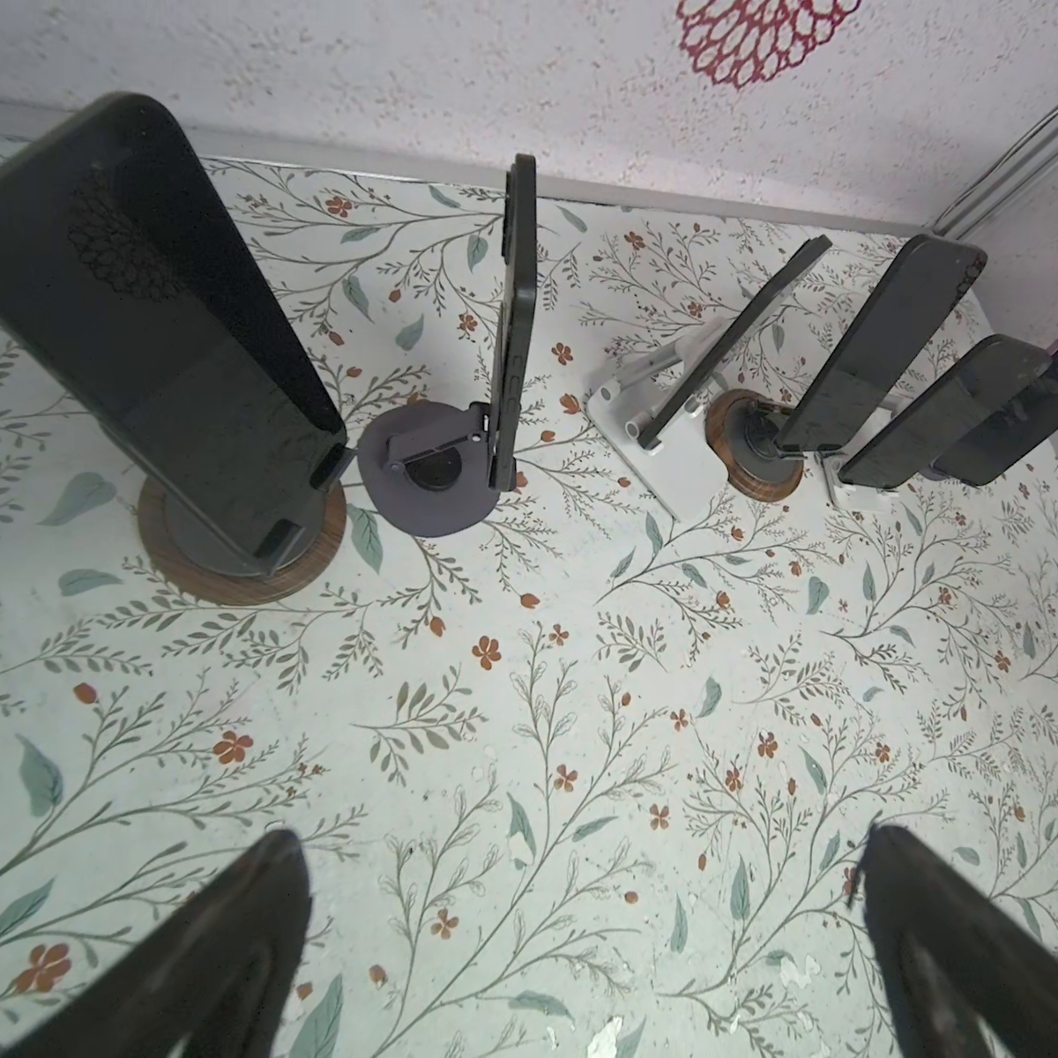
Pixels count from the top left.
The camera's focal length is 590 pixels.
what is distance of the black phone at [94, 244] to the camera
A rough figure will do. 16 centimeters
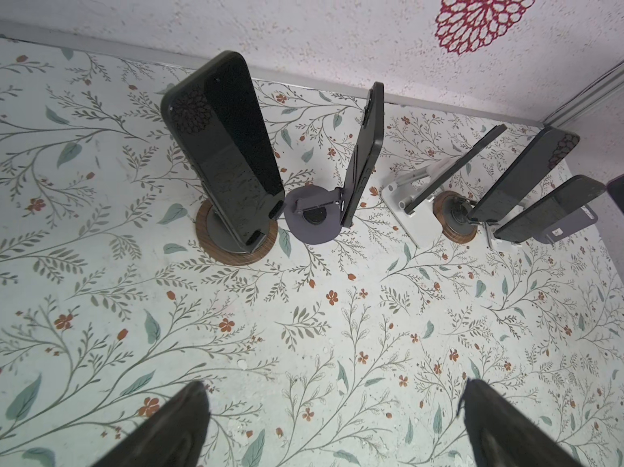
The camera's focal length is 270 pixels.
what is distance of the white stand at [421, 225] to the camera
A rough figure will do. 44 centimeters
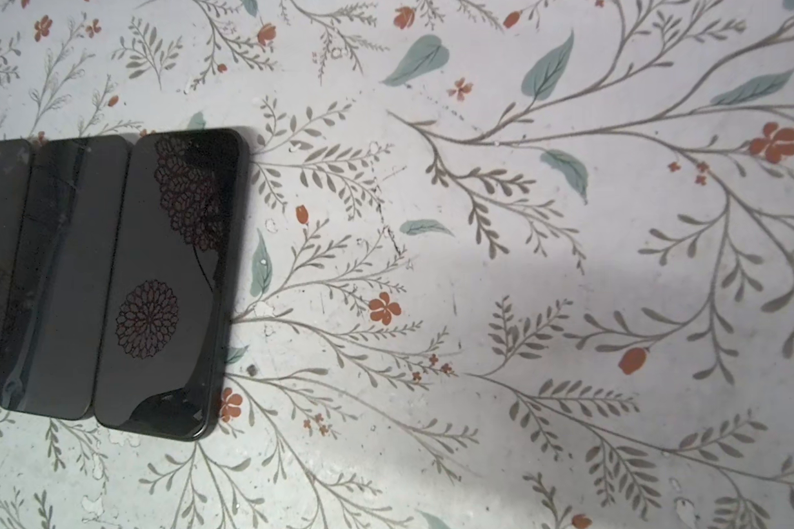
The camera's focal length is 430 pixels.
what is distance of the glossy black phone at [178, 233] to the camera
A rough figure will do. 22 centimeters
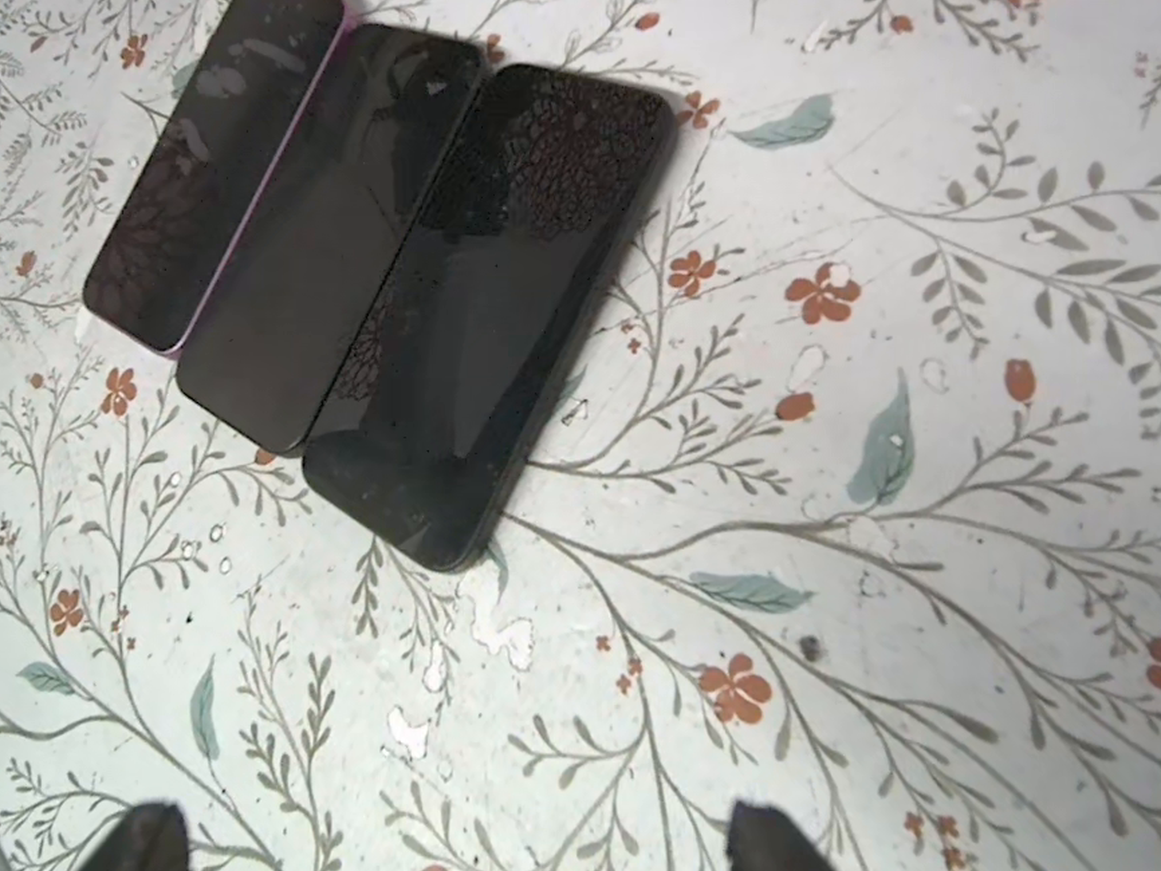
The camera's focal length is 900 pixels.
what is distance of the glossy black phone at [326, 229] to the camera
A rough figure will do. 32 centimeters
